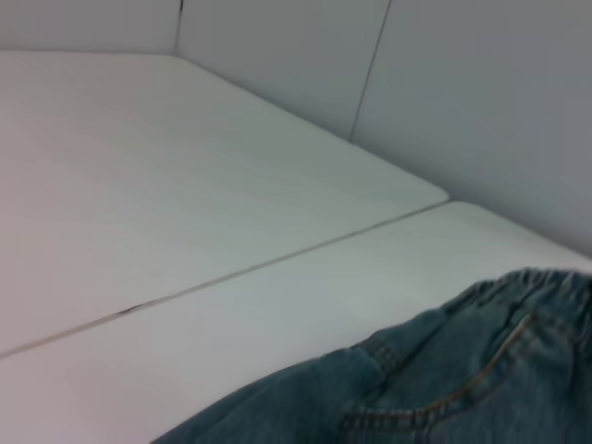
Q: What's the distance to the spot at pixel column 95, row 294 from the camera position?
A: 379 mm
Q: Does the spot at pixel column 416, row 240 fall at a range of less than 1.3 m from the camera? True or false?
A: true
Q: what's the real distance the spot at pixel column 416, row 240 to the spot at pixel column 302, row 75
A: 390 mm
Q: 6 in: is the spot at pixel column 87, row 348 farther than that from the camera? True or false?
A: true
